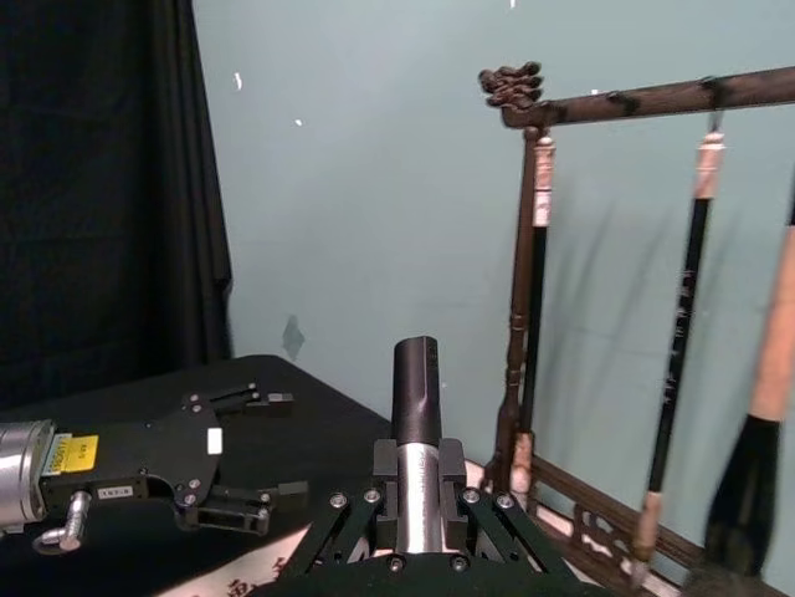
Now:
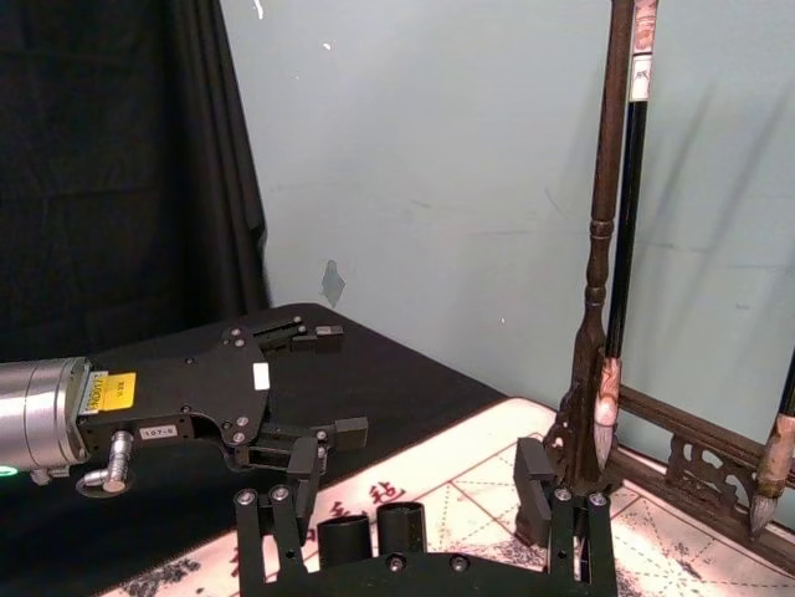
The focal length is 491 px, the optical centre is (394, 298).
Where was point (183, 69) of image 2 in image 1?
[162, 128]
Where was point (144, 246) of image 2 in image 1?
[109, 293]
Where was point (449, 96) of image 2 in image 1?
[404, 181]
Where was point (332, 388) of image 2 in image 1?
[284, 444]
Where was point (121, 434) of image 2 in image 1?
[80, 494]
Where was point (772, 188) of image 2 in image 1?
[660, 290]
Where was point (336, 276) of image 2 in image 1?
[296, 331]
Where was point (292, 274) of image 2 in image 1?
[255, 325]
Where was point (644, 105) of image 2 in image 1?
[545, 229]
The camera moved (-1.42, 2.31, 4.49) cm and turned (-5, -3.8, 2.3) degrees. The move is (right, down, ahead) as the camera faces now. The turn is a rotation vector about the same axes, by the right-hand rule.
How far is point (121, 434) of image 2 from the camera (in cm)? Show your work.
Same point in image 1: (80, 494)
Lens distortion: small
Without the rotation = (80, 494) rotated by (5, 3.8, -2.3) degrees = (139, 450)
Parallax in x = 139 - 121 = 18 px
Pixels from centre = 139 - 394 = -255 px
Depth = (focal length · move right - pixels from centre · move ahead) / parallax = (491 · (-1.42) - (-255) · 4.49) / 18 = (-697.22 - (-1144.95)) / 18 = 447.73 / 18 = 24.9 cm
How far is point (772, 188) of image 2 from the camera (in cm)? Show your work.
Same point in image 1: (660, 290)
Lens distortion: small
Without the rotation = (660, 290) rotated by (5, 3.8, -2.3) degrees = (704, 234)
Parallax in x = 704 - 772 = -68 px
Pixels from centre = 704 - 394 = 310 px
Depth = (focal length · move right - pixels from centre · move ahead) / parallax = (491 · (-1.42) - 310 · 4.49) / (-68) = (-697.22 - 1391.9) / (-68) = -2089.12 / (-68) = 30.7 cm
